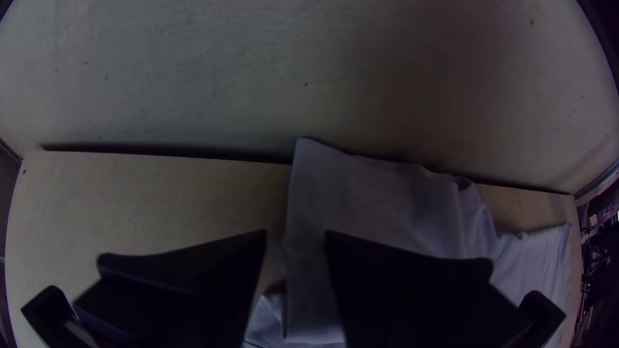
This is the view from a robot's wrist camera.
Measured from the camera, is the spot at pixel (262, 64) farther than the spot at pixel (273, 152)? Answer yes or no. no
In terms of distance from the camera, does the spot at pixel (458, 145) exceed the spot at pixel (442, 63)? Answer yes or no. yes
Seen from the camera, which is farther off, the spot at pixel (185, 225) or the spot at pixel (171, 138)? the spot at pixel (171, 138)
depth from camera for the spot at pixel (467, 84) 9cm
